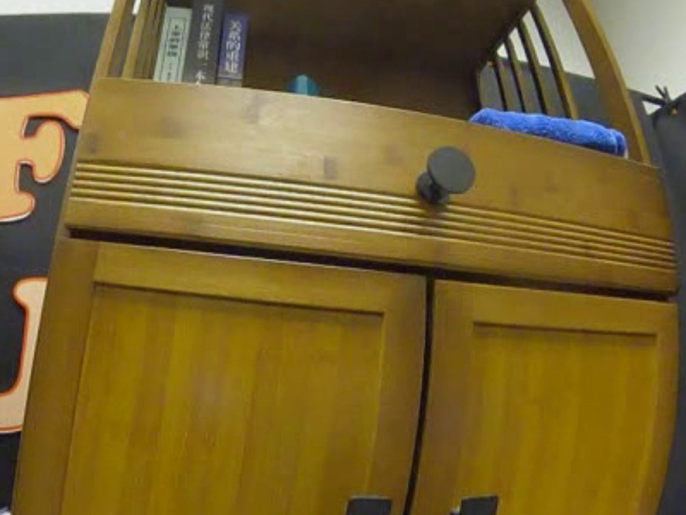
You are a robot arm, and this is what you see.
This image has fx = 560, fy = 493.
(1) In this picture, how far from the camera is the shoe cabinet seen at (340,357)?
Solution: 34.9 cm.
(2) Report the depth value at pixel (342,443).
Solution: 33.7 cm.
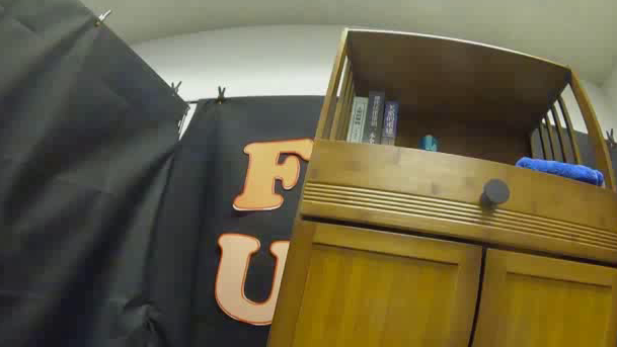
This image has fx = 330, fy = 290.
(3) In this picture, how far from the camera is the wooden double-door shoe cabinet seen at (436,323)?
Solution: 33.7 cm.
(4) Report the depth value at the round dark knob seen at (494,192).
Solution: 37.2 cm.
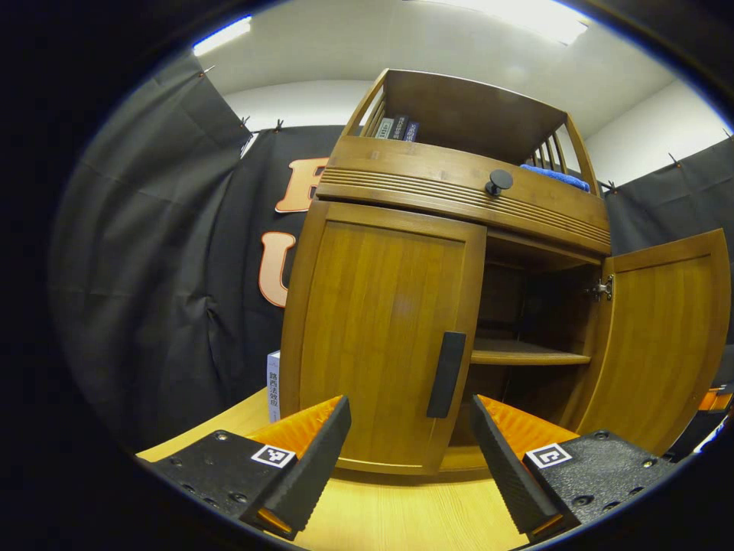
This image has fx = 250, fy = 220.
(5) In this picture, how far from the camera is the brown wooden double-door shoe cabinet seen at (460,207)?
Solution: 30.2 cm.
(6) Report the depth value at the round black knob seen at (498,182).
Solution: 28.0 cm.
